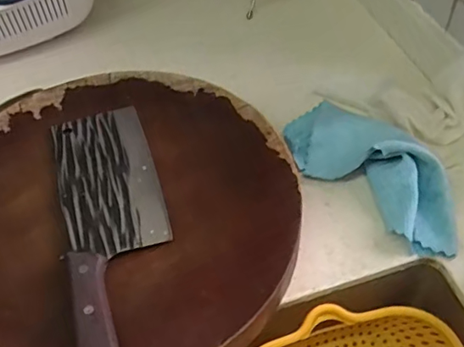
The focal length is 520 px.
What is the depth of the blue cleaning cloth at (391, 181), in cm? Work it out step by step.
Endpoints: (283, 128), (457, 250)
Real size ~ 20.9 cm
Apparent size = sqrt((457 - 283)**2 + (250 - 128)**2) = 213 px
Depth = focal length * real size / apparent size = 520 * 20.9 / 213 = 51.0 cm
